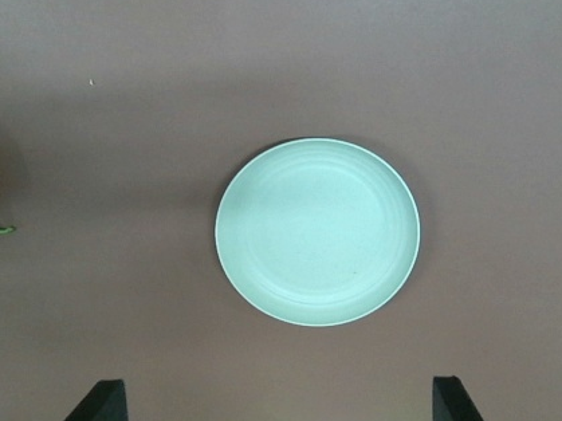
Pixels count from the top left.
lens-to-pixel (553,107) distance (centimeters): 53
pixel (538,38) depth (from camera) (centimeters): 50
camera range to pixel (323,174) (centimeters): 57
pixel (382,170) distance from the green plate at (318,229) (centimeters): 10
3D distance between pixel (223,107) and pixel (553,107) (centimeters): 35
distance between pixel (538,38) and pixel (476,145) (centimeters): 12
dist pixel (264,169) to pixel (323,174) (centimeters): 6
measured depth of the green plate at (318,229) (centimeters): 59
